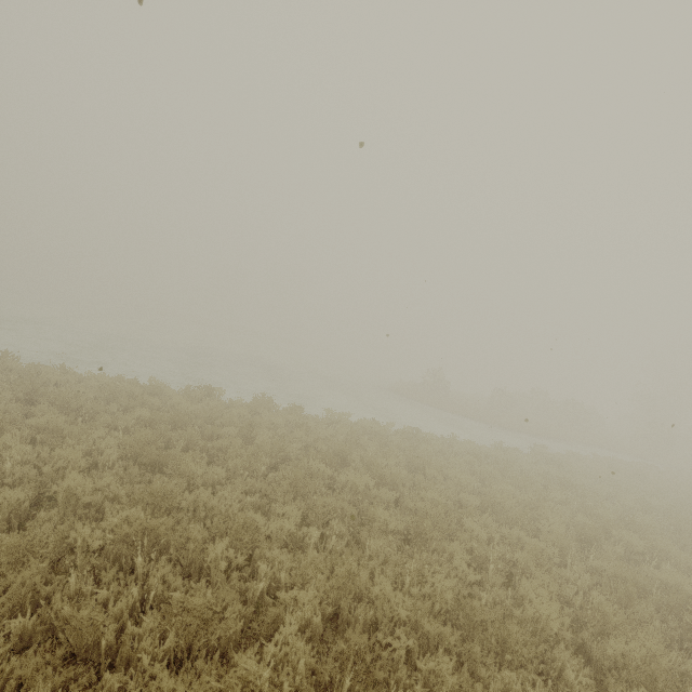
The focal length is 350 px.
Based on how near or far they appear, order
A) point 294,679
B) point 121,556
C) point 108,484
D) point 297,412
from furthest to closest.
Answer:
point 297,412
point 108,484
point 121,556
point 294,679

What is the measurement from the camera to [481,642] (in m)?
4.49

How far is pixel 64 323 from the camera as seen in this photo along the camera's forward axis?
82.0 ft

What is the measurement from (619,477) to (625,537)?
8.49 meters

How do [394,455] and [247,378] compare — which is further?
[247,378]

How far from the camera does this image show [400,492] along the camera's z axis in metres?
8.58

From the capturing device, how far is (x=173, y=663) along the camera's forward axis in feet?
11.5

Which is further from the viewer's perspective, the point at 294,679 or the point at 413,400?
the point at 413,400

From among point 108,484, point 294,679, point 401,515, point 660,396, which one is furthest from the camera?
point 660,396

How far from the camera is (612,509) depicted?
36.3ft

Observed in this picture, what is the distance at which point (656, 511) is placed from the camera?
11.8 meters

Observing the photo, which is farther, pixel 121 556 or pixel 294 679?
pixel 121 556

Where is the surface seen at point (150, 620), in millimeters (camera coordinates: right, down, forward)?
(-2020, 2838, 3582)

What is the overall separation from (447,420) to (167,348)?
2005 centimetres

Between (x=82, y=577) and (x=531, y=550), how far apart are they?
6.96 metres

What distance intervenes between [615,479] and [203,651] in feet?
58.7

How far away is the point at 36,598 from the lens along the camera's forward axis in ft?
11.7

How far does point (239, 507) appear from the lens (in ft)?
19.9
